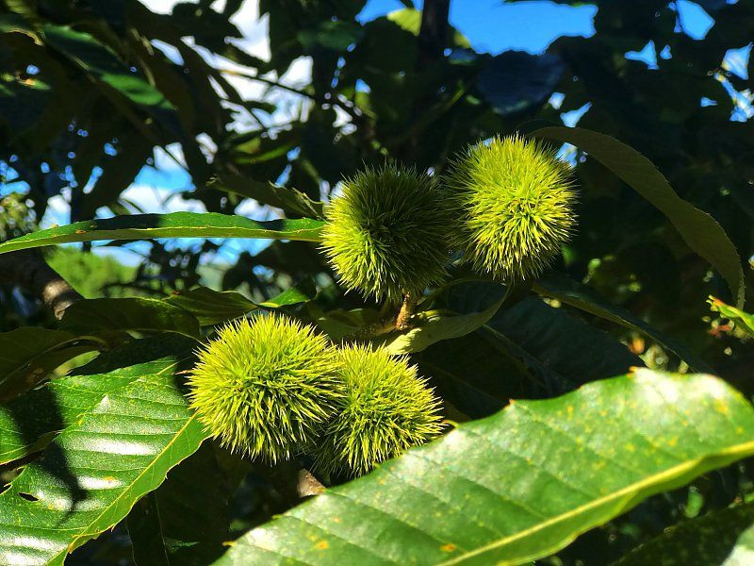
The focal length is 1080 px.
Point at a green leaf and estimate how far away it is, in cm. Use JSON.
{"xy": [661, 199], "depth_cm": 45.0}
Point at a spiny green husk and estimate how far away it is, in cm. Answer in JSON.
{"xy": [266, 387], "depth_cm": 42.7}
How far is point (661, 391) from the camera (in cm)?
33.1
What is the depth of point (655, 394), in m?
0.331
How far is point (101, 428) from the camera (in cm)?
42.7
